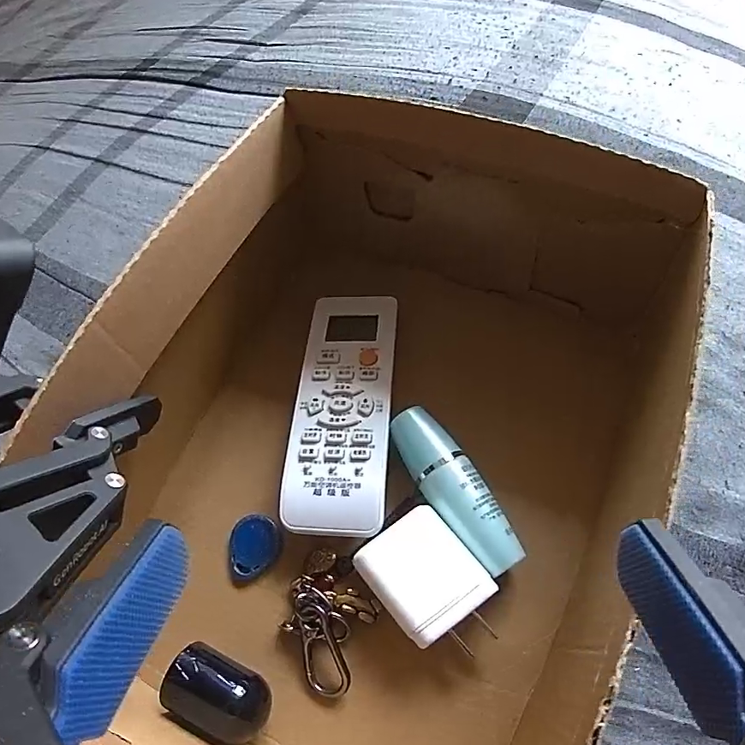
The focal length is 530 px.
From the camera's view, to reach the cardboard box at (x=545, y=266), which way must the white remote at (x=336, y=448) travel horizontally?
Options: left | right
right
Is a gripper opening of 3 in too small to fit around the white remote at (x=336, y=448)?
Options: Yes | No
No
The white remote at (x=336, y=448) won't move. To reach it, does the cardboard box at (x=545, y=266) go up or down in the image?
Options: up | down
down
